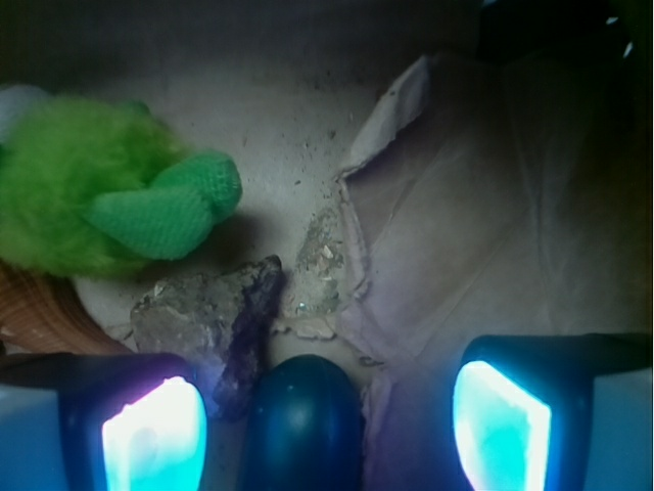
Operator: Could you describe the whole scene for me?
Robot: A fuzzy lime-green toy with a smoother green part sits at the left, above a jagged grey rock and a ridged brown object that looks like a shell. Creased, paper-like material with a torn edge covers much of the right side, and small crumbs are scattered near the tear. At the bottom are a dark rounded shape and two brightly glowing bluish lights on the gripper.
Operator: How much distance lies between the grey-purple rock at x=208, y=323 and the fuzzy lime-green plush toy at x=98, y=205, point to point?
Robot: 3.0 centimeters or so.
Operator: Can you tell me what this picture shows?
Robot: It shows a dim close-up of a fuzzy green plush toy, a rough rock and part of a brown ridged shell beside torn, creased paper, with glowing gripper parts along the bottom edge.
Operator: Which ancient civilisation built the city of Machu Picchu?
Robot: The Inca built Machu Picchu in the 15th century.
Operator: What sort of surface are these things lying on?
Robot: A pale surface partly covered with torn, creased paper-like material
